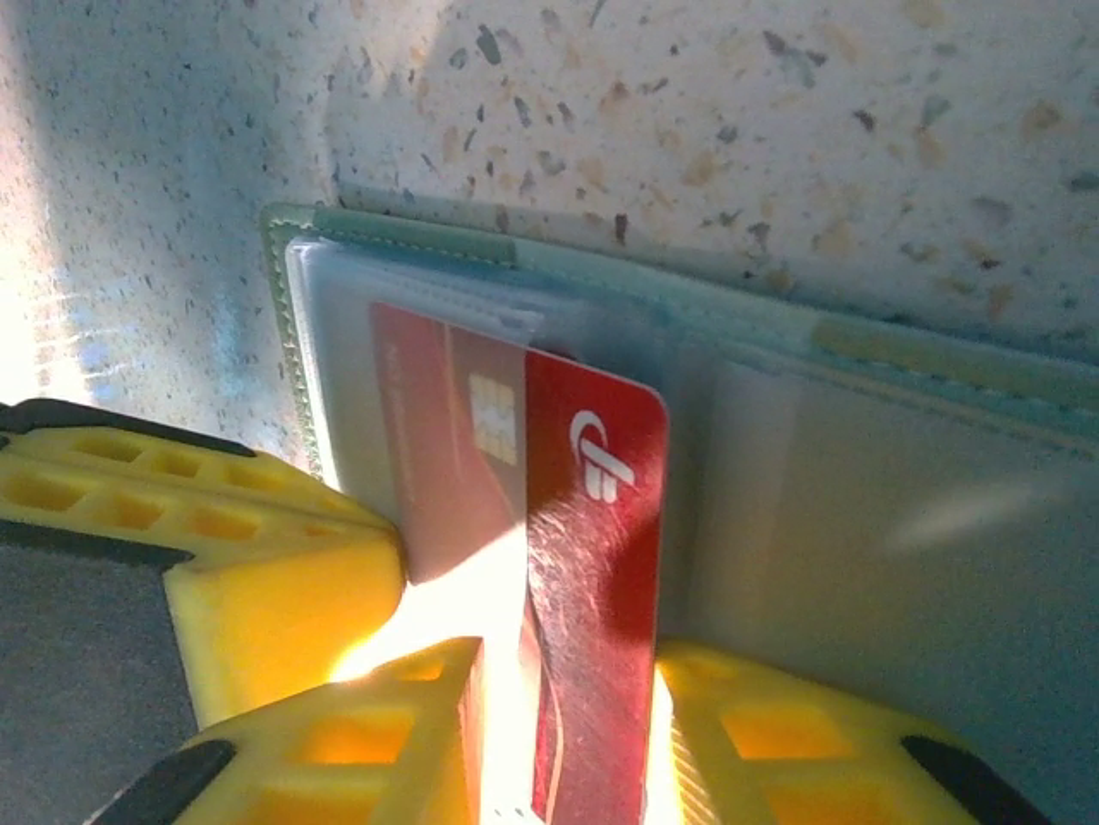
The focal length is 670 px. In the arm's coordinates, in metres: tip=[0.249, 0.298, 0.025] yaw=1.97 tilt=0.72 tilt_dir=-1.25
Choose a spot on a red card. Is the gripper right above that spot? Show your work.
Red card: at (591, 514)
Where the gripper would land: (562, 668)
Offset right in the image ~ 0.005 m
Offset up in the image ~ 0.026 m
Image right, in the arm's axes = (cos(yaw), sin(yaw)) = (cos(1.97), sin(1.97)) = (-0.389, 0.921)
Image up, in the arm's axes = (-sin(yaw), cos(yaw)) = (-0.921, -0.389)
Move = offset right * image right + offset up * image up = 0.005 * (-0.389, 0.921) + 0.026 * (-0.921, -0.389) = (-0.026, -0.006) m
Goal = tip + move = (0.249, 0.298) + (-0.026, -0.006) = (0.223, 0.292) m
Length of the move = sqrt((-0.026)**2 + (-0.006)**2) = 0.027 m
Lined up (within 0.02 m)? 0.027 >= 0.02, so no
